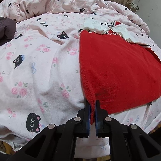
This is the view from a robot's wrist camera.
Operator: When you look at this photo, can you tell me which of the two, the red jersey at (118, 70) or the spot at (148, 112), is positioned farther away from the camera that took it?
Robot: the spot at (148, 112)
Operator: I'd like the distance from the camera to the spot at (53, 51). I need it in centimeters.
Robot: 13.7 cm
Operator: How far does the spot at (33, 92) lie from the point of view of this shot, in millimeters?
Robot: 102 mm
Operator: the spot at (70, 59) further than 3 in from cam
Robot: yes
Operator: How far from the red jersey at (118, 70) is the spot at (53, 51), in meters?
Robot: 0.118 m
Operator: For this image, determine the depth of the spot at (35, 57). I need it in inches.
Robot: 4.9 in
